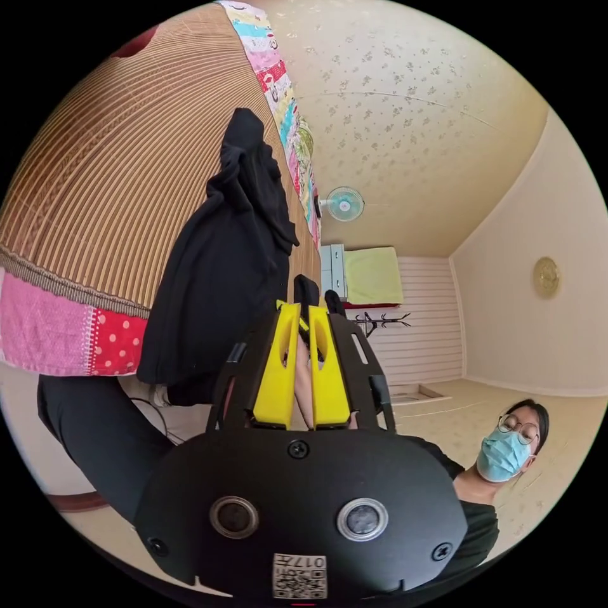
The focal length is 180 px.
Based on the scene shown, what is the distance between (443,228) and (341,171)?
1885mm

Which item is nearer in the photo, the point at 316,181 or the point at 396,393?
the point at 316,181

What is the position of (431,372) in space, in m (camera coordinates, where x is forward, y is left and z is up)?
(2.602, -2.288, -1.204)

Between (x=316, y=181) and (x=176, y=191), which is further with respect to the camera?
(x=316, y=181)

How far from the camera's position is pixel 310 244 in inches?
53.95

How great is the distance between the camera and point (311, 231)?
1.48 m

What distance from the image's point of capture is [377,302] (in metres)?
2.72

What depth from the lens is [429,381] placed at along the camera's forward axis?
2.57 m

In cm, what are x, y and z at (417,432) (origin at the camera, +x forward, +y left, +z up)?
(108.8, -95.4, -106.9)

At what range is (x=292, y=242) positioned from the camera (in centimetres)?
72.0

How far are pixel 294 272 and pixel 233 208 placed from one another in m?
0.60

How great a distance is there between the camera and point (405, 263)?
3.08 meters

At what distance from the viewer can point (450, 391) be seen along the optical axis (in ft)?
5.99

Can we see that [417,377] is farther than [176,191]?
Yes

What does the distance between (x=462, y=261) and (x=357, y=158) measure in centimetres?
268.8

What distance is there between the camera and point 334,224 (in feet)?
8.06

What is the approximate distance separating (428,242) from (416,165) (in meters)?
1.65

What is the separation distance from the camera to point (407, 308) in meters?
2.91

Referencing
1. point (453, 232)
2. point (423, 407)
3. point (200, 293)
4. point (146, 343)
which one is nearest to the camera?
point (146, 343)

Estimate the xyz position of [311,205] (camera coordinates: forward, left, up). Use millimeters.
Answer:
(1499, -64, 896)

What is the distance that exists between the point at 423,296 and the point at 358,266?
1384mm

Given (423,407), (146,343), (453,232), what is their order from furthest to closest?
(453,232) > (423,407) > (146,343)

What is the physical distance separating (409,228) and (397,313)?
1448 millimetres
